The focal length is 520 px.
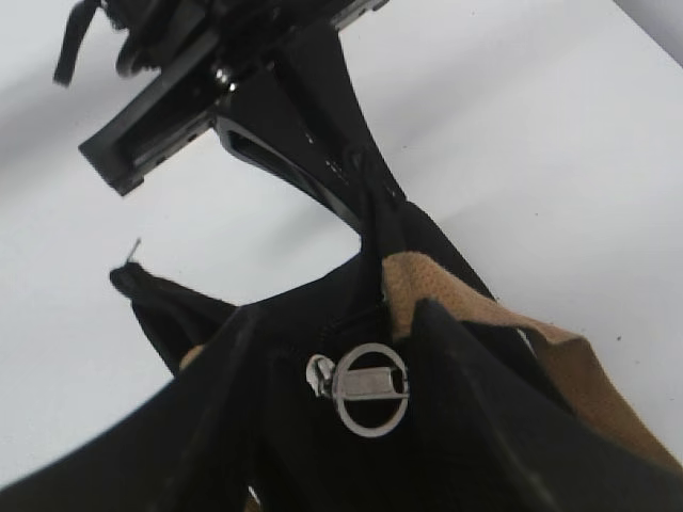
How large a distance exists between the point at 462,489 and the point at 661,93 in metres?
0.355

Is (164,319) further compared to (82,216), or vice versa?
(82,216)

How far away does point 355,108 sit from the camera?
186 mm

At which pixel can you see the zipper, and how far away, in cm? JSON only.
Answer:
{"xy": [363, 385], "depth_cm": 14.3}

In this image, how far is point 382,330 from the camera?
0.154 m

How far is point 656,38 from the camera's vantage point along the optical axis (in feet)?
1.272

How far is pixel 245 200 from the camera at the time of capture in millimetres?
377

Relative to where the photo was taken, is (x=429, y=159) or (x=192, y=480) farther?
(x=429, y=159)

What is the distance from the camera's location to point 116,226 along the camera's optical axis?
1.272 feet

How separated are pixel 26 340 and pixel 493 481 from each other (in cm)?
39.4

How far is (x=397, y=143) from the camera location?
0.371 meters

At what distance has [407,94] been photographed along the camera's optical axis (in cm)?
38.2

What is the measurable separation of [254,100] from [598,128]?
26.2cm

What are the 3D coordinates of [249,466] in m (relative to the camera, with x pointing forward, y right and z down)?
(0.105, -0.019, 0.046)

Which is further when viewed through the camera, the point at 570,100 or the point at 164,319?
the point at 570,100

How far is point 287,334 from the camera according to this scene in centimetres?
14.7

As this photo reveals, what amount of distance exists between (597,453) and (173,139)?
171 millimetres

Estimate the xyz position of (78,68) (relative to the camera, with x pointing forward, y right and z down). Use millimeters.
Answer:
(439, -221, -140)
